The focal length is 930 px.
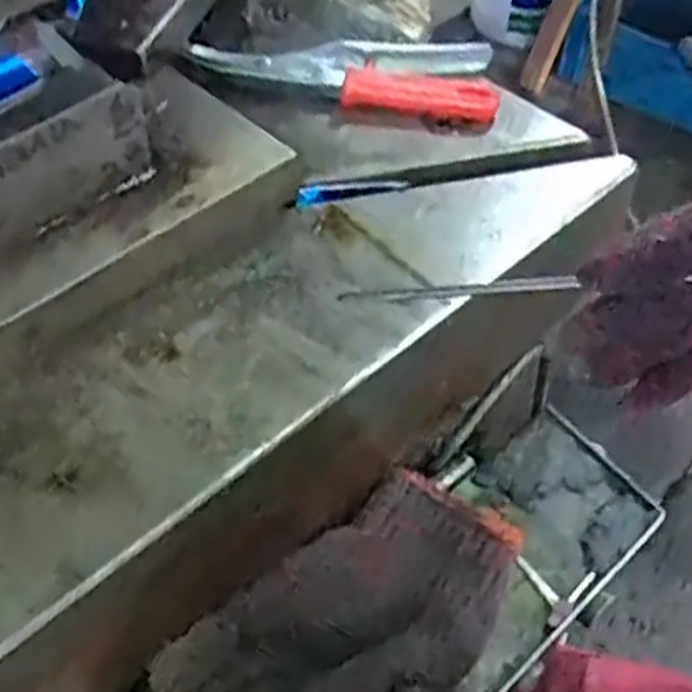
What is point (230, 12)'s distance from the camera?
2.056 feet

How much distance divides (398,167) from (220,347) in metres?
0.165

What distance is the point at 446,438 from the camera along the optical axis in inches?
22.42

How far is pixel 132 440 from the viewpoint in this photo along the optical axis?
405mm

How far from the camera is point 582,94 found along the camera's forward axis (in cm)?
208.5

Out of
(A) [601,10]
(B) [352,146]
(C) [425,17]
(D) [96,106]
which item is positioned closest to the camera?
(D) [96,106]

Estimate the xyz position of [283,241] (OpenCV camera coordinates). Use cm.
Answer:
(-3.3, -5.4, 48.7)

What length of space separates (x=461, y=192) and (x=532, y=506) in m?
0.192

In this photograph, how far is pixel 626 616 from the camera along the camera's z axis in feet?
3.947

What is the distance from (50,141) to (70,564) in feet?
0.614

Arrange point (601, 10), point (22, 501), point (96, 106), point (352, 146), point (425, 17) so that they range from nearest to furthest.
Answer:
1. point (22, 501)
2. point (96, 106)
3. point (352, 146)
4. point (601, 10)
5. point (425, 17)

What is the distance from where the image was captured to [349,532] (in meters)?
0.499

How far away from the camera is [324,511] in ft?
1.610

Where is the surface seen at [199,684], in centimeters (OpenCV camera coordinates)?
(-7.0, 16.2, 44.0)

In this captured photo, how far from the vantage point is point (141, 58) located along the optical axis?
0.515 m

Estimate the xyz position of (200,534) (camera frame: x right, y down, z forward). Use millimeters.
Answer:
(-74, 96, 471)

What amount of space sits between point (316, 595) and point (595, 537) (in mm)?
178

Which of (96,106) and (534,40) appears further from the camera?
(534,40)

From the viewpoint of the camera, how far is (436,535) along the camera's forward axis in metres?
0.508

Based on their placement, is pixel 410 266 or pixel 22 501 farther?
pixel 410 266

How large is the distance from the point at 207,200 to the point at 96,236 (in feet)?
0.188

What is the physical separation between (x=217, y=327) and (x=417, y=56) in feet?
0.748

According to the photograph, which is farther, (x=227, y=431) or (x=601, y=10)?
(x=601, y=10)
